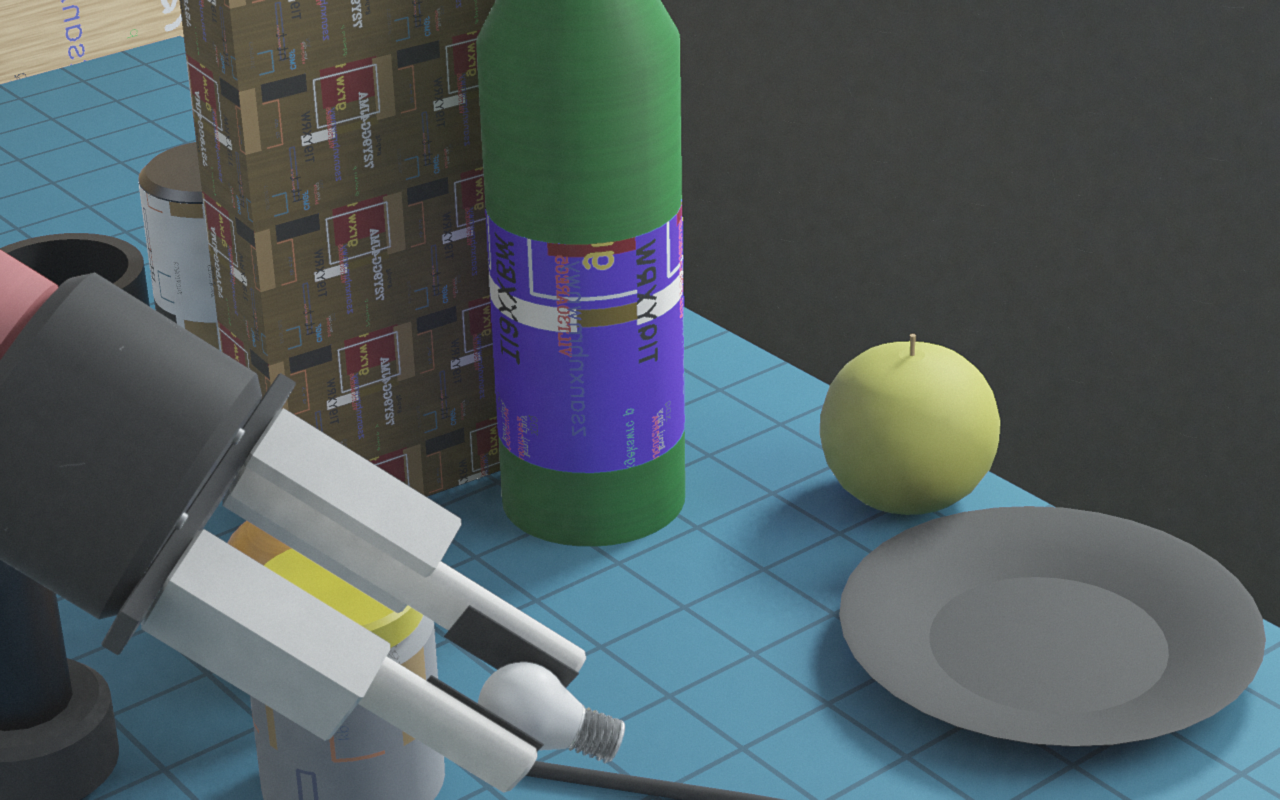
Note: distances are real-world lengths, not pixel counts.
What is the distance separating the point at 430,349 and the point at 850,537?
214 mm

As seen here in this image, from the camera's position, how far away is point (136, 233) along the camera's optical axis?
1.43 metres

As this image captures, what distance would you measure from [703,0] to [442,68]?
624mm

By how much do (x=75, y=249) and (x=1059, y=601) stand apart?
0.58 meters

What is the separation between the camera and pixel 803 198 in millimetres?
1648

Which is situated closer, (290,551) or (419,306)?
(290,551)

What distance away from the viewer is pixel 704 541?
1.12m

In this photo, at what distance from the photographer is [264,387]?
1.09 m

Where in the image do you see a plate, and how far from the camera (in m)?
(1052,625), 1.050 m

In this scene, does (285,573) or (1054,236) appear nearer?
(285,573)

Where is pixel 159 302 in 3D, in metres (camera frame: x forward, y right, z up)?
(1.255, -0.249, 0.051)

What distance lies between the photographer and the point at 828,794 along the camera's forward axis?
95.9 centimetres

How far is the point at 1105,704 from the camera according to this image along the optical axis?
100.0cm

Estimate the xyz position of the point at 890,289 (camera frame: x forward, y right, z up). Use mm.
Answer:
(1606, 166, 73)

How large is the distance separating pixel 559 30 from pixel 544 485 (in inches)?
8.64

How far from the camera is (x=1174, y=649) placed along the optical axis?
40.59 inches

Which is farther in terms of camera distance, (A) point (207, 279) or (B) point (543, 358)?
(A) point (207, 279)

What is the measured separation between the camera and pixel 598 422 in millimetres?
1088
